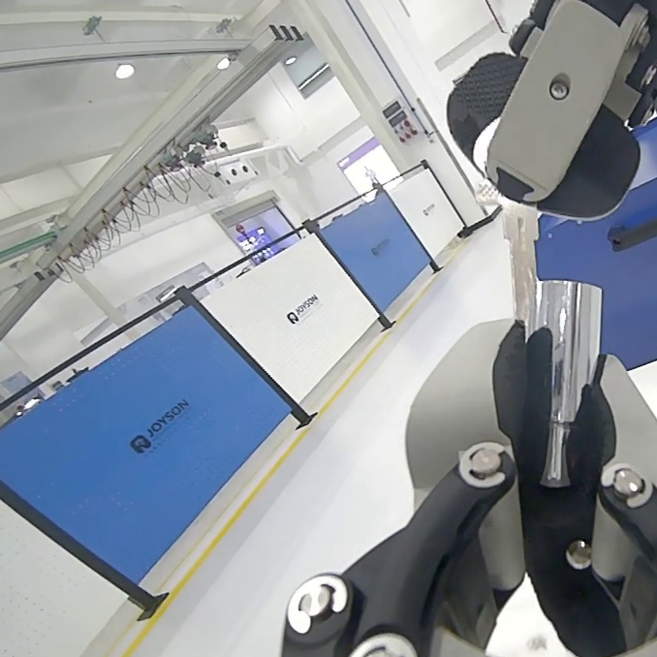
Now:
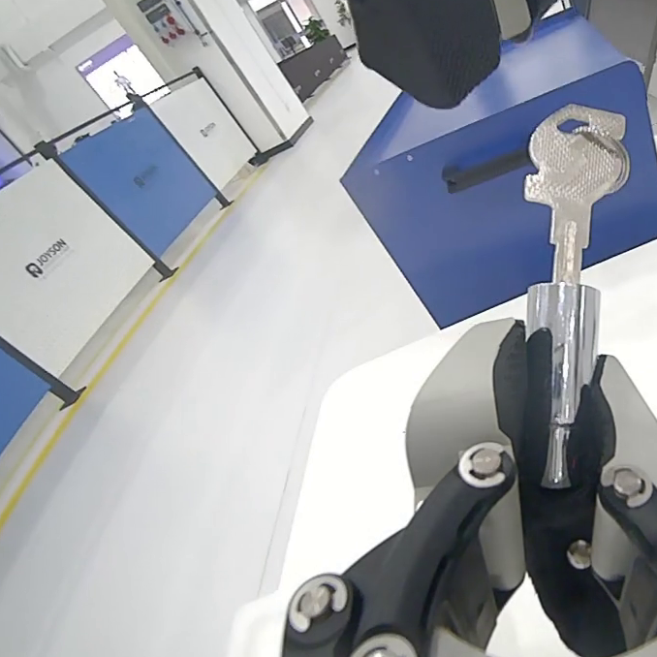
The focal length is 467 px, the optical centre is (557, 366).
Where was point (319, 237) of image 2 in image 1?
[506, 297]
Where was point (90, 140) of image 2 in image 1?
[343, 219]
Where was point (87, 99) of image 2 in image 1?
[343, 187]
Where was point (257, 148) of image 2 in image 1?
[464, 224]
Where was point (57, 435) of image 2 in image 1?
[290, 449]
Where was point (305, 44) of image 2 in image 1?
hidden
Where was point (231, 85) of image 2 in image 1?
[448, 174]
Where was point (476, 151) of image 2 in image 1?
[643, 211]
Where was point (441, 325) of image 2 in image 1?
hidden
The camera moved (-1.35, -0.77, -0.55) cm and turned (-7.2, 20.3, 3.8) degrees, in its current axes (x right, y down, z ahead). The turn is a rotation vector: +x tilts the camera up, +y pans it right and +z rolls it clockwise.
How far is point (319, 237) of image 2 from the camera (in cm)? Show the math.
Same point in image 1: (506, 297)
Lens distortion: small
Corrected for the turn = (506, 297) rotated by (7.2, -20.3, -3.8) degrees = (312, 233)
Parallax in x = 312 - 319 = -7 px, too small to triangulate
Depth by eye ≈ 298.5 cm
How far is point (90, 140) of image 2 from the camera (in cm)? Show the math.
Same point in image 1: (343, 219)
Lens distortion: too large to triangulate
Depth by eye ≈ 325.6 cm
